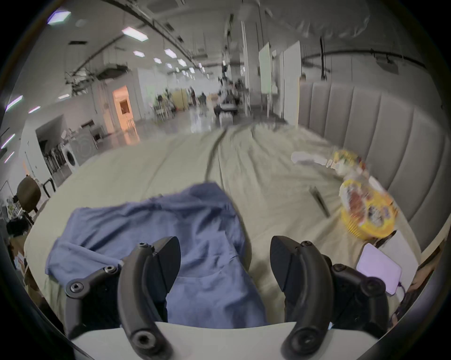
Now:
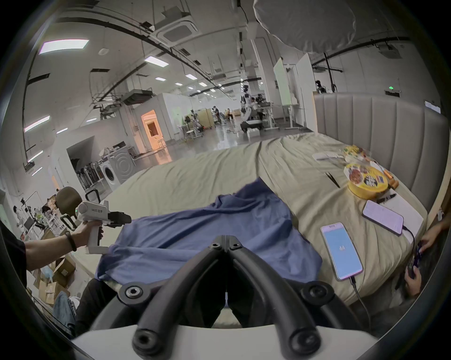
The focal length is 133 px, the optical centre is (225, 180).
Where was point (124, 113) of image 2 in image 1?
[96, 88]
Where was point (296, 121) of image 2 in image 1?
[274, 111]
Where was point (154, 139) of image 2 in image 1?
[125, 118]
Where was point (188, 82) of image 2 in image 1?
[167, 60]
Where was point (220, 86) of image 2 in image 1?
[200, 67]
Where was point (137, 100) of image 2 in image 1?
[110, 75]
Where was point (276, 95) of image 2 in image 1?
[256, 82]
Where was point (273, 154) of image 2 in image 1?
[237, 146]
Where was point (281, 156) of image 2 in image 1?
[247, 151]
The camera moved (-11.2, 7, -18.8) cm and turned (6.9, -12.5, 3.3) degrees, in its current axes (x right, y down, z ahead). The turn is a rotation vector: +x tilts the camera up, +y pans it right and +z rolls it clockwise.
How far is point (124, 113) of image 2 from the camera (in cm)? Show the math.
Same point in image 1: (96, 88)
Lens distortion: too large to triangulate
Estimated depth ≈ 542.5 cm
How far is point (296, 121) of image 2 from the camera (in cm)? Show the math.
Same point in image 1: (274, 111)
Lens distortion: too large to triangulate
Estimated depth ≈ 358.1 cm
